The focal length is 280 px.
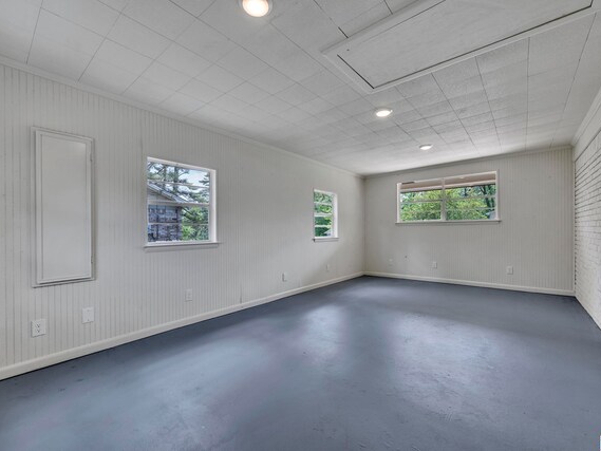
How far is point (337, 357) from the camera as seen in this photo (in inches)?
106

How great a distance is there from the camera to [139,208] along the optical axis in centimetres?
323

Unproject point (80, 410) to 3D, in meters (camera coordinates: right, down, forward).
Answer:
(-1.49, 1.26, 1.94)

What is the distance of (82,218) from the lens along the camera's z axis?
2.77 meters

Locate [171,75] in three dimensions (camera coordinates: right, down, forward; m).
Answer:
(-1.19, -1.39, 2.63)

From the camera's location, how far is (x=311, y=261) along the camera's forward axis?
18.8 ft

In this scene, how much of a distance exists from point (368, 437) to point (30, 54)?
3742 mm

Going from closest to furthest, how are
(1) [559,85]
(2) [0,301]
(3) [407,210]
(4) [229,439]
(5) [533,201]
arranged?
(4) [229,439] → (2) [0,301] → (1) [559,85] → (5) [533,201] → (3) [407,210]

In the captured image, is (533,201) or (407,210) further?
(407,210)

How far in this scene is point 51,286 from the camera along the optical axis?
2606 mm

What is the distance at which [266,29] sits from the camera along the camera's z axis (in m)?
2.01

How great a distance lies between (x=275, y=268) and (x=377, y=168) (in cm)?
345

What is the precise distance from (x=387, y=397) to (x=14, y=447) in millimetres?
2282

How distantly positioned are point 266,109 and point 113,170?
1.80 m

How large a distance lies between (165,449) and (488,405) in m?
2.08

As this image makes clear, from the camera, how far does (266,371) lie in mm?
2445

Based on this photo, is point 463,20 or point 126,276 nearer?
point 463,20

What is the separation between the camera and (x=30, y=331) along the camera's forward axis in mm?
2496

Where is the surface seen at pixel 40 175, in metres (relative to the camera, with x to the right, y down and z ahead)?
(-2.31, -0.44, 2.55)

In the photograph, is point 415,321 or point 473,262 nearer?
point 415,321

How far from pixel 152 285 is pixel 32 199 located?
4.54 ft

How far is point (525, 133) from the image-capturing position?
427cm

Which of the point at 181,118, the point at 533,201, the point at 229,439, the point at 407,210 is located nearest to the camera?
the point at 229,439
